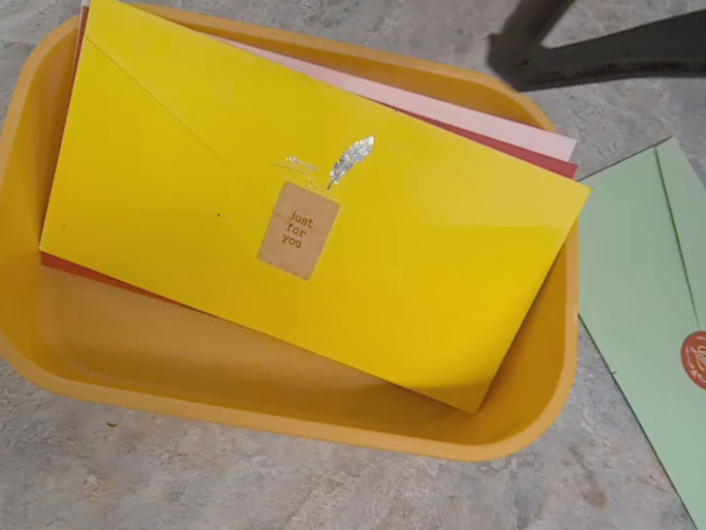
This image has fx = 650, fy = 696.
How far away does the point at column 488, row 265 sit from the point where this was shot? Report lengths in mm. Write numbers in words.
Two hundred eighty-six millimetres
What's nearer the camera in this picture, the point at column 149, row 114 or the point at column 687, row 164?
The point at column 149, row 114
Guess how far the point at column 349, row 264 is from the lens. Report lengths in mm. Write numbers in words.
Two hundred eighty-two millimetres
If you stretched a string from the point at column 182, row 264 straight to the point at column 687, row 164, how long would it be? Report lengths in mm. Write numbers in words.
Two hundred ninety-three millimetres
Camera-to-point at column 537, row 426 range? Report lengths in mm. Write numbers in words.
Two hundred sixty-three millimetres
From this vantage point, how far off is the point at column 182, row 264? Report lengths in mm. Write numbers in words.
Two hundred seventy-nine millimetres
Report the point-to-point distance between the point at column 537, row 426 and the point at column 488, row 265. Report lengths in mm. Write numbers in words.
Sixty-five millimetres
